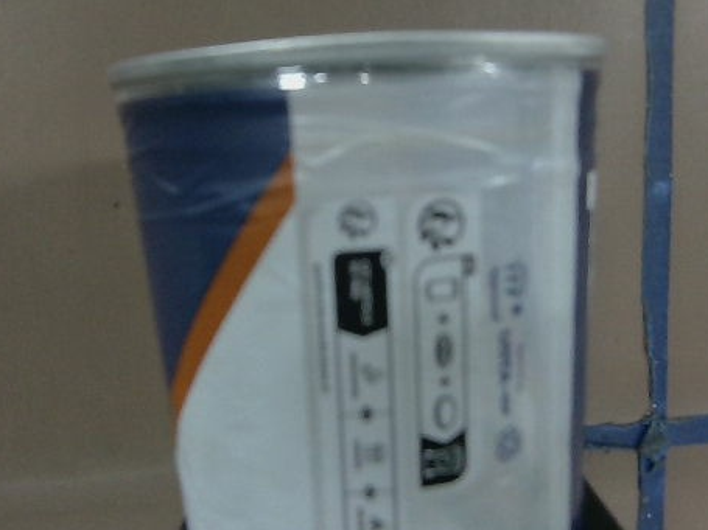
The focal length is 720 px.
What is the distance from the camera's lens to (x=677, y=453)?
24.2 centimetres

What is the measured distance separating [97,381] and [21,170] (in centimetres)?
5.9

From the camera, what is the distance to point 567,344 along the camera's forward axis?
5.27 inches

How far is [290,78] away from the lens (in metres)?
0.113

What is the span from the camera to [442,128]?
11.9 cm

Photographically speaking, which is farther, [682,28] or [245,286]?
[682,28]

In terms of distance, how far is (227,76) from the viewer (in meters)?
0.116

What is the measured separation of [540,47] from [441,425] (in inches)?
4.91

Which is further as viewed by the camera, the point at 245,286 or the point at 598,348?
the point at 598,348

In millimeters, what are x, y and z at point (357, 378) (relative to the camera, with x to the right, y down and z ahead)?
(0, 18, 115)

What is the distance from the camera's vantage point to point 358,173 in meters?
0.114

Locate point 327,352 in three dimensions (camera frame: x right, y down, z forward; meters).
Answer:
(-0.004, 0.014, 0.114)

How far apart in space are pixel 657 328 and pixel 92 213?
0.578 feet

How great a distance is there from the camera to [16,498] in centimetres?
19.0

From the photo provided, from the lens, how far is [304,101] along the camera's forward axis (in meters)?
0.111

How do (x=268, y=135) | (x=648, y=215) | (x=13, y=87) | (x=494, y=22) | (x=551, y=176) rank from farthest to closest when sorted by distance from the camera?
1. (x=648, y=215)
2. (x=494, y=22)
3. (x=13, y=87)
4. (x=551, y=176)
5. (x=268, y=135)

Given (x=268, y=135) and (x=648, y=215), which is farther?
(x=648, y=215)

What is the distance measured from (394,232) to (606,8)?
5.63 inches

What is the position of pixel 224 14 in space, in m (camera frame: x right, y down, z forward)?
(-0.034, -0.067, 0.189)

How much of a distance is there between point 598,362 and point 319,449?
142 mm

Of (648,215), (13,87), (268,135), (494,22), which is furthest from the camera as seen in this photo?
(648,215)

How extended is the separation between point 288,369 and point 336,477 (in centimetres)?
1.9

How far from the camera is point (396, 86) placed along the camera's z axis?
11.6 cm
